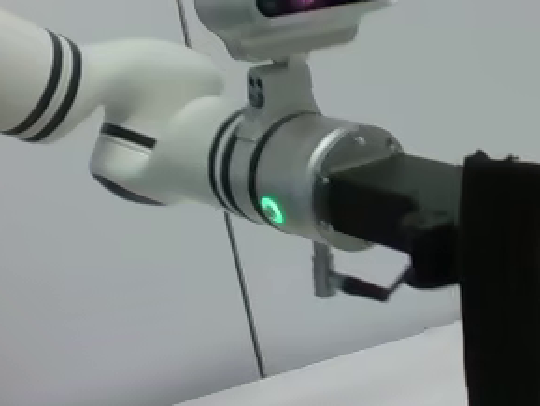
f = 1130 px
Let me know the depth of the point at (499,135). Report lengths in metres. -> approximately 0.96 m
Let me know the depth of the point at (51,386). Report lengths in metres. -> approximately 0.91 m
Let me know the depth of the point at (365,307). Report lengths in metres. -> approximately 0.96 m
